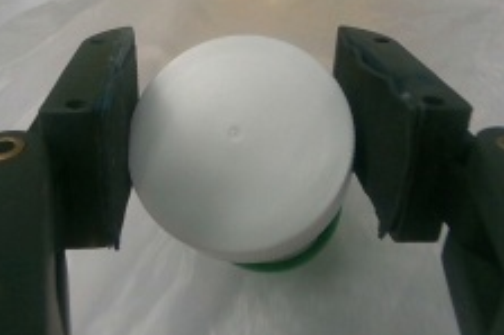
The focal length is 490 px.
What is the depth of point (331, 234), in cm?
14.2
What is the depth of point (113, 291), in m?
0.153
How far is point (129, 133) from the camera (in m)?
0.098
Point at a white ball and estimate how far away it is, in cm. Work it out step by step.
Position in the image: (244, 160)
Opposite edges: (136, 112), (347, 182)
Size in the image = sqrt((347 - 136)**2 + (182 - 112)**2) = 222 px
Actual size ~ 4.3 cm
Distance from the camera = focal length * actual size / size in the image = 490 * 4.3 / 222 = 9.5 cm
